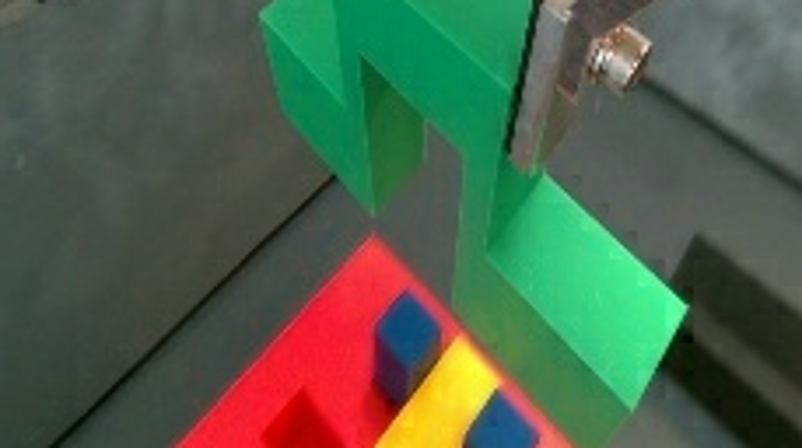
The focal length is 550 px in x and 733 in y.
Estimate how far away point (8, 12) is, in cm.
69.9
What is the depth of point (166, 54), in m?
0.437
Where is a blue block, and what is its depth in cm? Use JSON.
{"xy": [408, 334], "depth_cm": 32.1}
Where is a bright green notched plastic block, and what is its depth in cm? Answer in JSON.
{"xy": [425, 19], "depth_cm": 13.8}
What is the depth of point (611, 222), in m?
0.508
